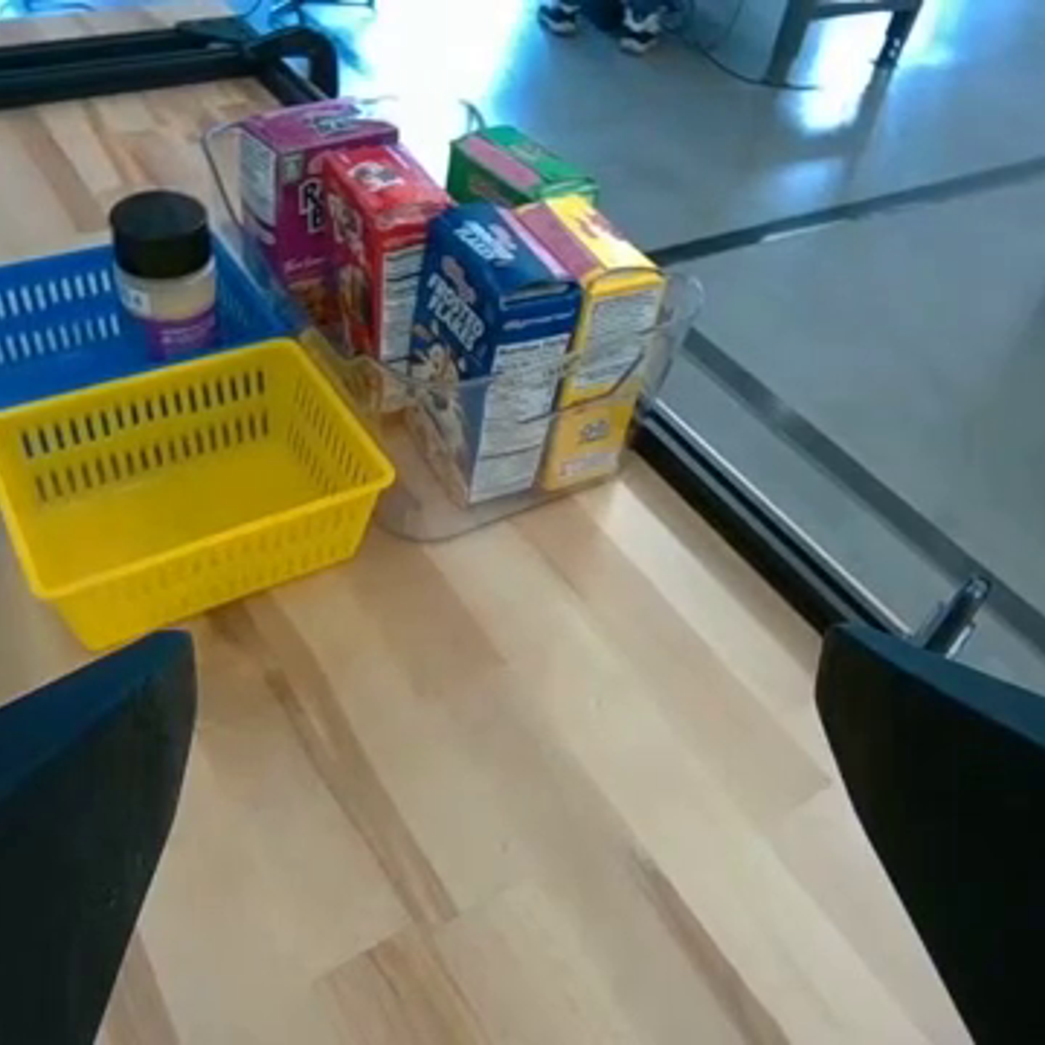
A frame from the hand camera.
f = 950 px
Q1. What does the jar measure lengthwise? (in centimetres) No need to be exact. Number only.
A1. 7

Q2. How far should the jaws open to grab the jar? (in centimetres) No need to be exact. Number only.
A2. 4

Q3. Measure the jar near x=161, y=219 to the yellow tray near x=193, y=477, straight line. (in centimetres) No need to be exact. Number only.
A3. 12

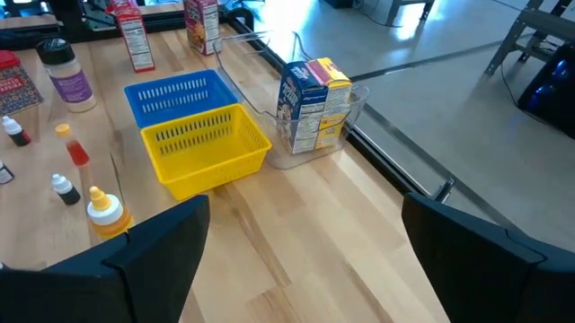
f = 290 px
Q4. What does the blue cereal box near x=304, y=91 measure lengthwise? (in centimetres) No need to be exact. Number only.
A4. 13

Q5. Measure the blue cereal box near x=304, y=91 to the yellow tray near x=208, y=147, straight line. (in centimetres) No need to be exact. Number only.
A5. 18

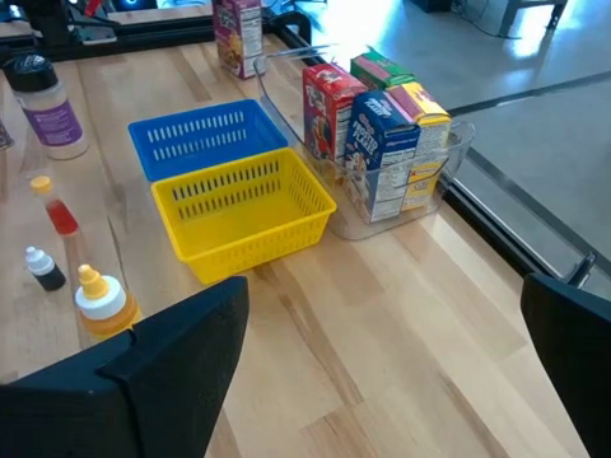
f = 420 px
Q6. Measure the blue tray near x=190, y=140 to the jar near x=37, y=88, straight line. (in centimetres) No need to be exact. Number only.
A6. 16

